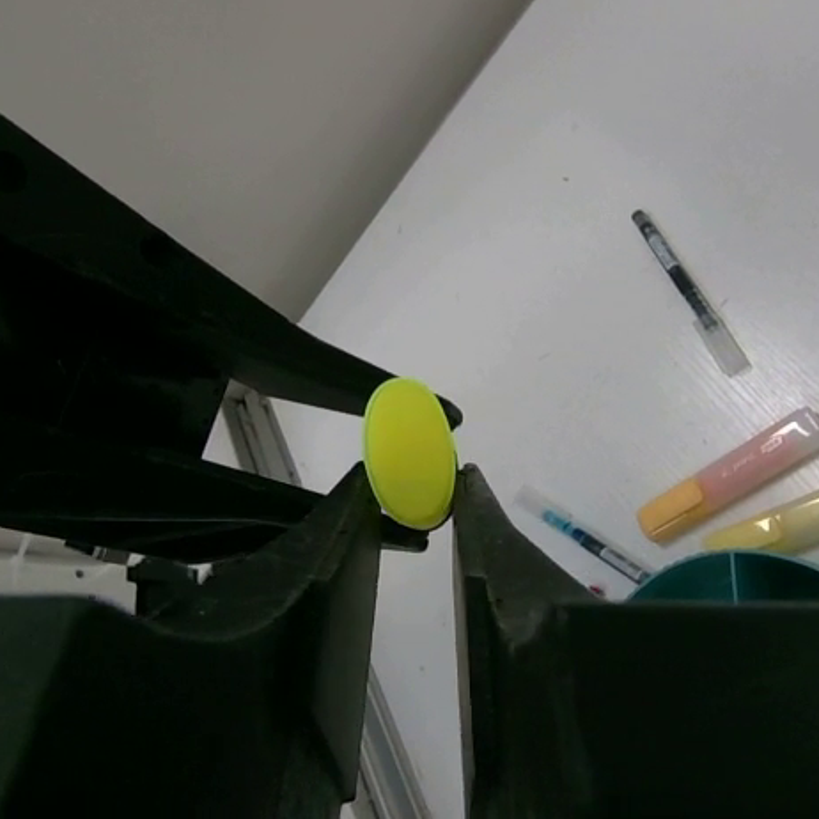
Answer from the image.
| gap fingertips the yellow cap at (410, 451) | 0.017 meters |
